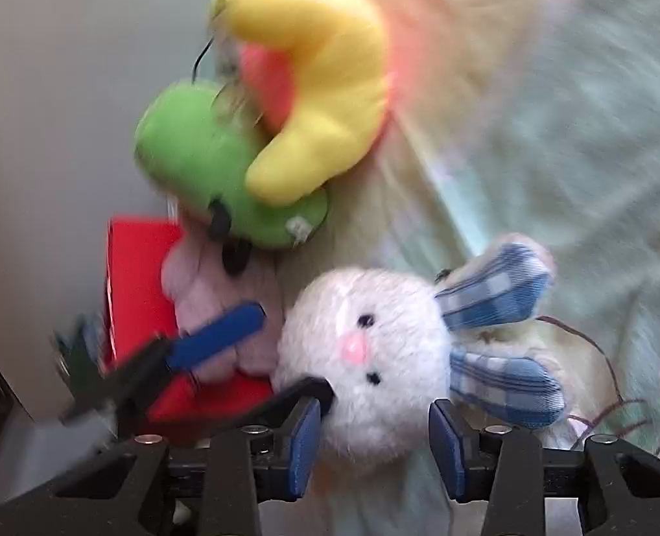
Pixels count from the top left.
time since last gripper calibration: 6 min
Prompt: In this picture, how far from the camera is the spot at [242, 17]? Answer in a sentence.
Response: I'd say 170 mm.

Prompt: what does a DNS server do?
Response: translates domain names to IP addresses

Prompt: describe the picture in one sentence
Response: A black and blue gripper is positioned around a white plush bunny with blue plaid ears, with other soft toys and a red box nearby.

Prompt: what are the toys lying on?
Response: a pale, wrinkled cloth

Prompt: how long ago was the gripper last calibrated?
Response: 6 minutes ago

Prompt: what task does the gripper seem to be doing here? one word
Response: grasping

